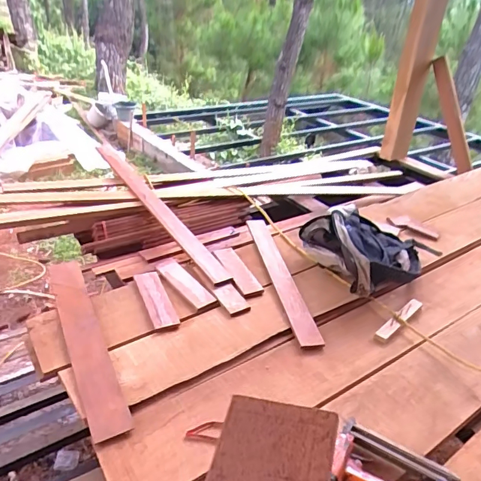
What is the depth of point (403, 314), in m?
1.186
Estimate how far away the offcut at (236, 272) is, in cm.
131.6
